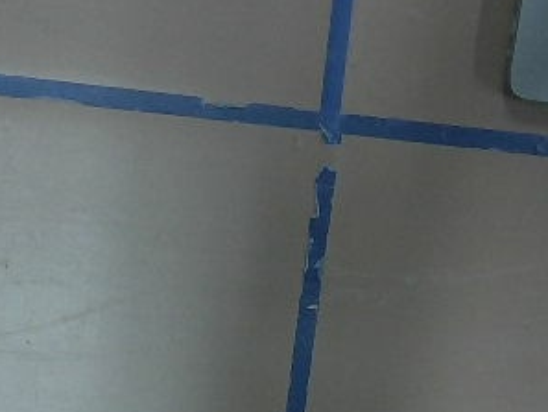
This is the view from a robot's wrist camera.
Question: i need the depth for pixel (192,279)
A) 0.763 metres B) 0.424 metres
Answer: B) 0.424 metres

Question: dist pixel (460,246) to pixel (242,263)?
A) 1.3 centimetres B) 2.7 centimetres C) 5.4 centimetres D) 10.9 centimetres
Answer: D) 10.9 centimetres

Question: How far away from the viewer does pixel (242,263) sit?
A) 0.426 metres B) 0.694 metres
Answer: A) 0.426 metres

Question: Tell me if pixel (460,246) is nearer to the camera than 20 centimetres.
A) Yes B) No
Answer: B) No

